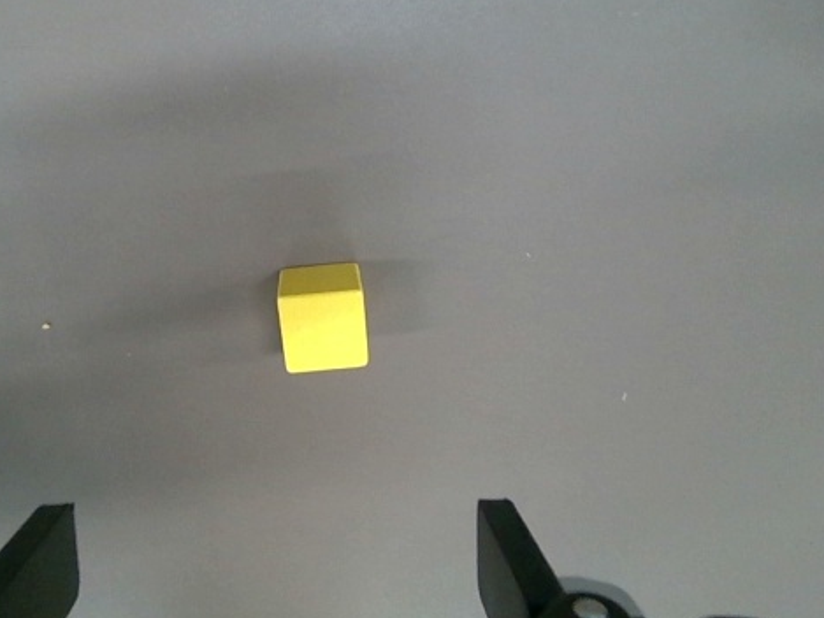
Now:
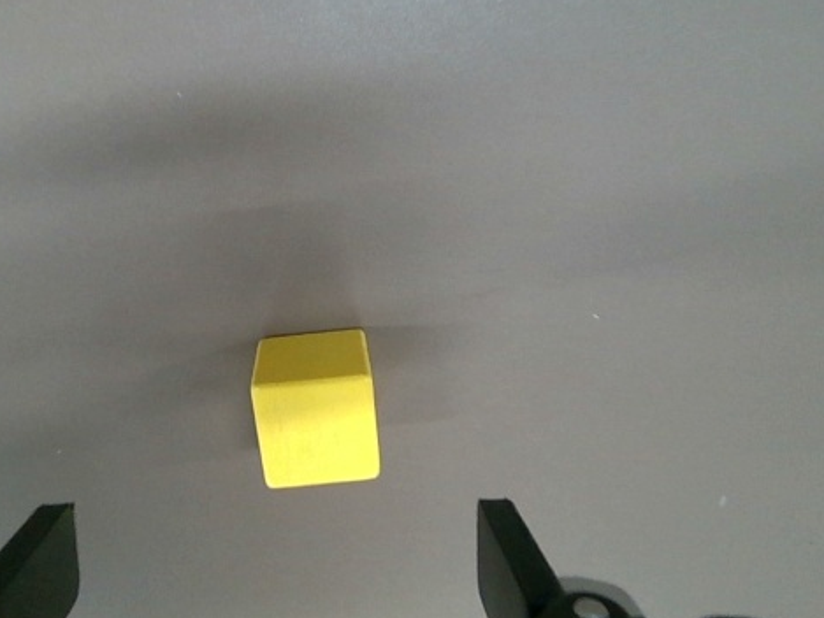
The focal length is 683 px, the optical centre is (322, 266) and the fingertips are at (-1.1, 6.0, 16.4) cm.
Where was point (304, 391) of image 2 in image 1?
[314, 301]
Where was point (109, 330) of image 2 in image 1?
[167, 260]
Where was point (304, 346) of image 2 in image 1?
[314, 271]
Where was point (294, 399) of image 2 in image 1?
[307, 307]
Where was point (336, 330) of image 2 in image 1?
[337, 263]
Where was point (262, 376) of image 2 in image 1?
[285, 291]
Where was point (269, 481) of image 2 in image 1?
[288, 368]
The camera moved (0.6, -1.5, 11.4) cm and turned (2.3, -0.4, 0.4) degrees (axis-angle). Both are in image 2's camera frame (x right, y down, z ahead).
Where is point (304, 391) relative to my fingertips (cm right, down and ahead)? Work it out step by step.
In image 1: (314, 301)
Lens distortion: small
With the camera's turn undone = (314, 301) rotated by (-2.3, 0.4, -0.4) degrees = (319, 329)
Disparity in y = 329 − 391 = -62 px
Pixels from centre = 329 − 266 = 63 px
Depth = (focal length × move down − pixels from centre × move ahead) ÷ disparity = (683 × (-1.5) − 63 × 11.4) ÷ (-62) = (-1024.5 − 718.2) ÷ (-62) = -1742.7 ÷ (-62) = 28.1 cm
Right of the camera = (x − centre x) × depth ÷ focal length = (304 − 322) × 28.1 ÷ 683 = -0.7 cm
Down from the camera = (y − centre y) × depth ÷ focal length = (391 − 266) × 28.1 ÷ 683 = 5.1 cm
Offset = (right, down, depth) − fingertips = (-0.7, 5.1, 28.1) − (-1.1, 6.0, 16.4) = (0.4, -0.9, 11.7) cm
Would the fingertips close on that exact spot? no
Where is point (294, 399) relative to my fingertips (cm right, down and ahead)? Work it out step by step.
In image 1: (307, 307)
Lens distortion: small
With the camera's turn undone = (307, 307) rotated by (-2.3, 0.4, -0.4) degrees = (312, 335)
Disparity in y = 335 − 399 = -64 px
Pixels from centre = 335 − 266 = 69 px
Depth = (focal length × move down − pixels from centre × move ahead) ÷ disparity = (683 × (-1.5) − 69 × 11.4) ÷ (-64) = (-1024.5 − 786.6) ÷ (-64) = -1811.1 ÷ (-64) = 28.3 cm
Right of the camera = (x − centre x) × depth ÷ focal length = (294 − 322) × 28.3 ÷ 683 = -1.2 cm
Down from the camera = (y − centre y) × depth ÷ focal length = (399 − 266) × 28.3 ÷ 683 = 5.5 cm
Offset = (right, down, depth) − fingertips = (-1.2, 5.5, 28.3) − (-1.1, 6.0, 16.4) = (-0.1, -0.5, 11.9) cm
Would the fingertips close on that exact spot? no
